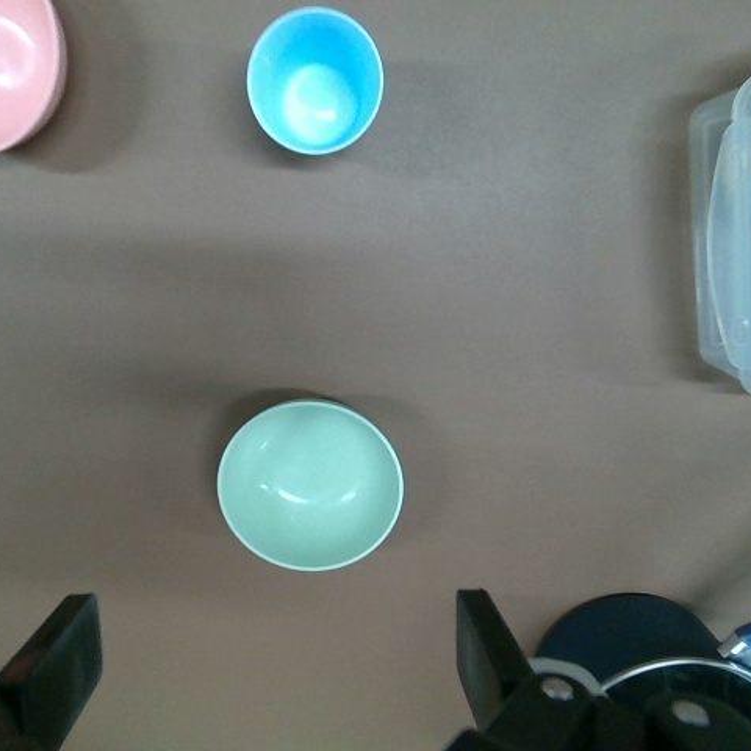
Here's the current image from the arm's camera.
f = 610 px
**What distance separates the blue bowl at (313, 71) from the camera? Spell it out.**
Four hundred three millimetres.

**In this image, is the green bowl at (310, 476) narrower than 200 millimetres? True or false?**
True.

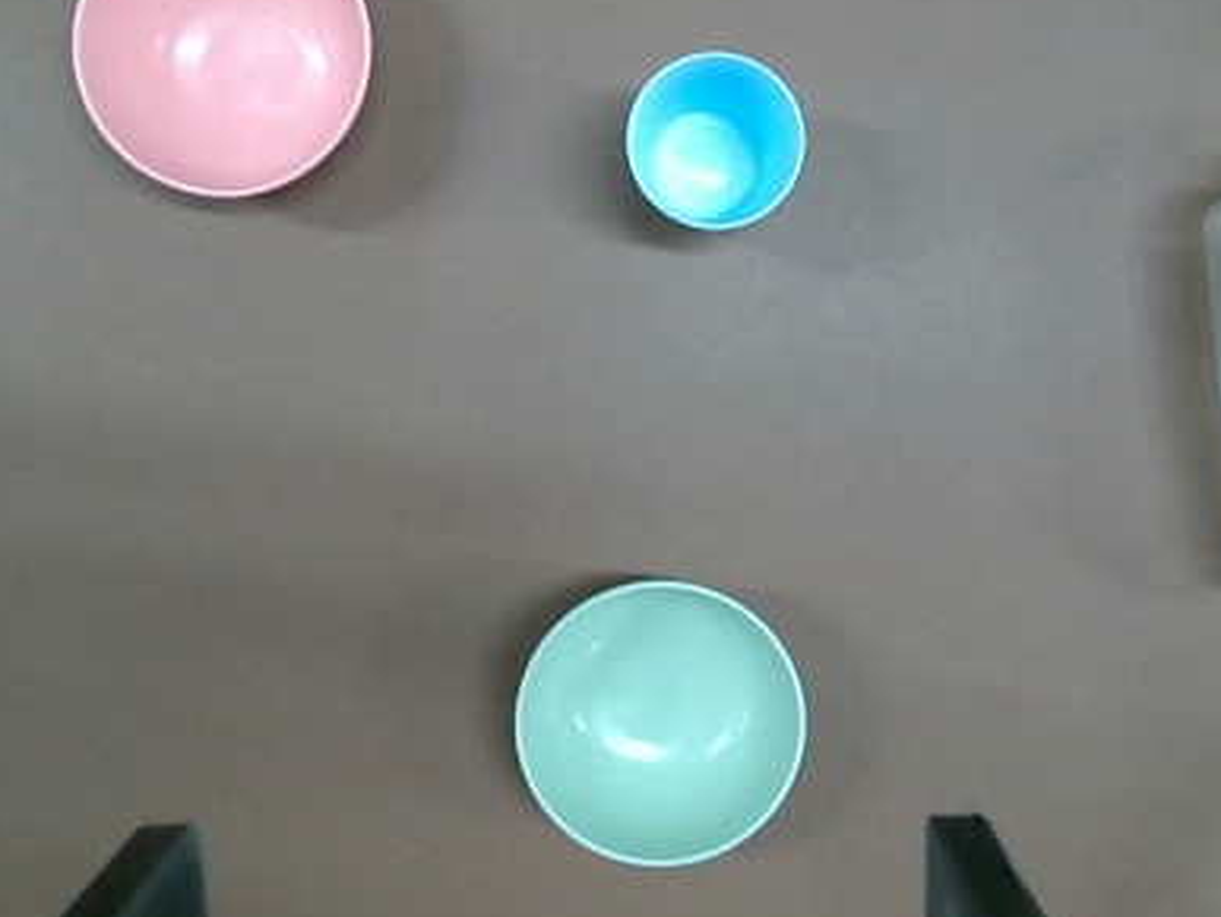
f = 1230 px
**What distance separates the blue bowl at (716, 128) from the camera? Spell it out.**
Six hundred millimetres.

